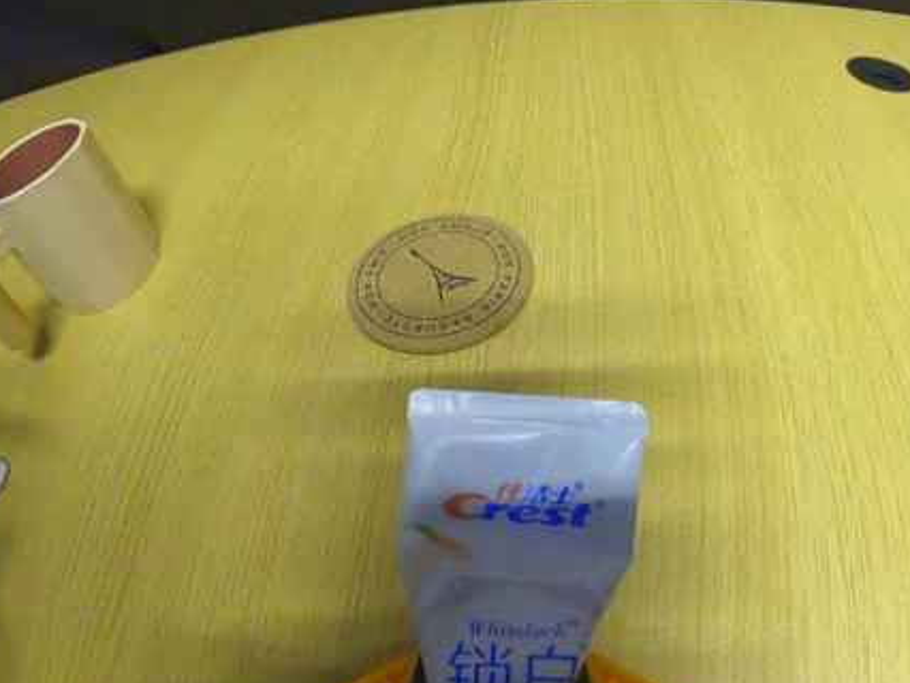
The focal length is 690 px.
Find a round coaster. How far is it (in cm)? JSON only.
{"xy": [436, 289], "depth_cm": 31.7}
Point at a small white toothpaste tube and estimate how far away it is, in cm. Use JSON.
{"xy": [494, 641], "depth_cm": 11.8}
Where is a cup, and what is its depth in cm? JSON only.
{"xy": [67, 218], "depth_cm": 29.6}
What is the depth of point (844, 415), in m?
0.252
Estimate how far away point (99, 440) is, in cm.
29.2
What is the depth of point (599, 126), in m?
0.386
